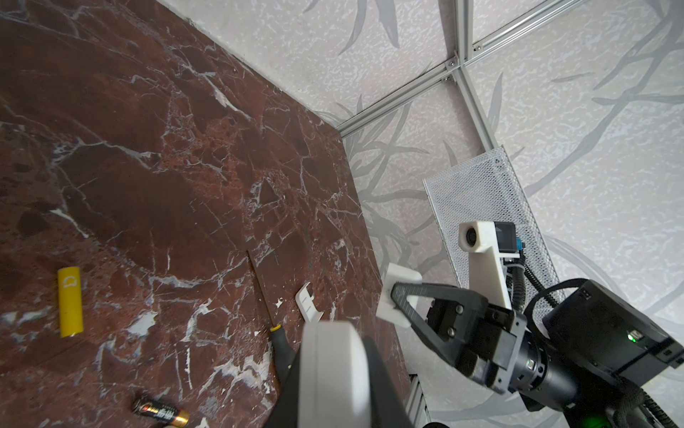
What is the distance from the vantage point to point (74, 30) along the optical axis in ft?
0.731

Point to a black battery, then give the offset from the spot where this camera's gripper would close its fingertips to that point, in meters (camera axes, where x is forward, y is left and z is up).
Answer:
(160, 409), offset (0.092, 0.139, -0.091)

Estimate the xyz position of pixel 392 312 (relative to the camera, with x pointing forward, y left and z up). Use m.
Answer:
(0.233, -0.051, -0.090)

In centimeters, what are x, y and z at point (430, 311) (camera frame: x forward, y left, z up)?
(25.8, -9.7, -9.9)

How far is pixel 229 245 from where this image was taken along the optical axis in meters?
0.293

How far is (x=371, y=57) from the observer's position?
1.875 feet

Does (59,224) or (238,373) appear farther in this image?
(238,373)

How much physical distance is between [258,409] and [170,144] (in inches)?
11.39

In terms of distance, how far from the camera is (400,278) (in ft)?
0.783

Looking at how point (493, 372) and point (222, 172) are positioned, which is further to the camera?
point (222, 172)

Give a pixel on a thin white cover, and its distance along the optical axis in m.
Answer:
(405,277), 0.239 m

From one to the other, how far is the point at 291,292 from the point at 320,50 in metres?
0.462

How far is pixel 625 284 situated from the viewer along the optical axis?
50.0 centimetres

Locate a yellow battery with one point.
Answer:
(70, 301)

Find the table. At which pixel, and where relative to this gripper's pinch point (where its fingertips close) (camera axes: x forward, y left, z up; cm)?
(185, 148), offset (19.0, 18.3, 12.3)

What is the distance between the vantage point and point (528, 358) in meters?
0.223

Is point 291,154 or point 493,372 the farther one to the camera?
point 291,154

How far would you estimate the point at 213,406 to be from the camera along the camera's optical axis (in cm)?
22.4

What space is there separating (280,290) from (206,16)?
421 millimetres

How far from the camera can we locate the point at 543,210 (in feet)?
1.861

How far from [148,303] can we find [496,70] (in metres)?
0.815
